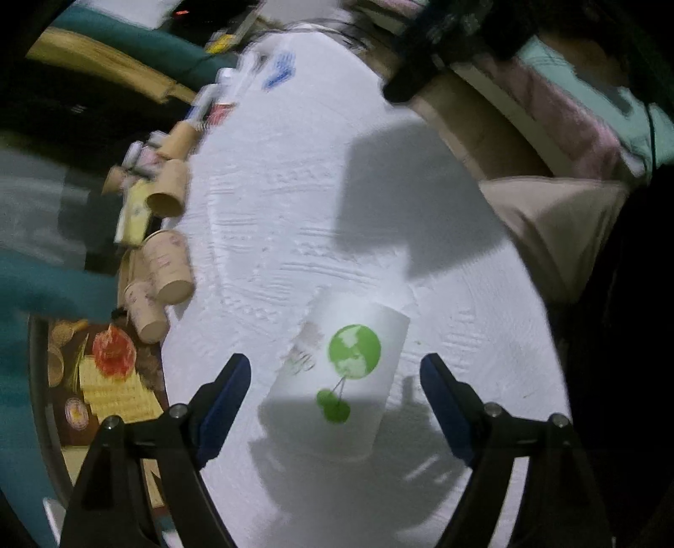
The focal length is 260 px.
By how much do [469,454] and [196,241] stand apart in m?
0.371

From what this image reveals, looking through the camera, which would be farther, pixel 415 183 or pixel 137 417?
pixel 137 417

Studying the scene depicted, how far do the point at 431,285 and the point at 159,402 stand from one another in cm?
43.4

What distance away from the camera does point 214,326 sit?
0.890 ft

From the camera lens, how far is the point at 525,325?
4.60 inches

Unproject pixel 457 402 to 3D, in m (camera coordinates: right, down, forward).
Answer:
(0.043, 0.040, 0.077)

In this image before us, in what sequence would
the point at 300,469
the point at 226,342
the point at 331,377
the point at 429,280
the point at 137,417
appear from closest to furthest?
the point at 331,377 → the point at 429,280 → the point at 300,469 → the point at 226,342 → the point at 137,417

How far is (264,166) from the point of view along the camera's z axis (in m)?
0.259

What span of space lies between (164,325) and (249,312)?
20.7 cm

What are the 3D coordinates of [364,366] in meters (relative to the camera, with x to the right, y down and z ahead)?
(0.014, 0.036, 0.114)

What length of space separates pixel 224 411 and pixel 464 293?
13.8 cm

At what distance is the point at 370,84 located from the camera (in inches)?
7.78

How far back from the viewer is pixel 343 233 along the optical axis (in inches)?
7.56

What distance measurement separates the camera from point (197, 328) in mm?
293

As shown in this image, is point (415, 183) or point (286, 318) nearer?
point (415, 183)

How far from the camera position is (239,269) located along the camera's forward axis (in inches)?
10.08

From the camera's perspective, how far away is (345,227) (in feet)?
0.629

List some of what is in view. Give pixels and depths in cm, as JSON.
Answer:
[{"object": "tablecloth", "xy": [294, 189], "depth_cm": 22.7}, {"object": "white cup", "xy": [346, 374], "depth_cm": 11.3}]
